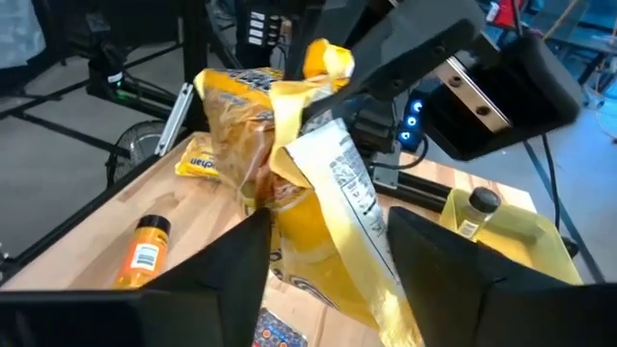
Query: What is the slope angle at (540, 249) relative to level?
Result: 83°
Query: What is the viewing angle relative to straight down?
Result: 51°
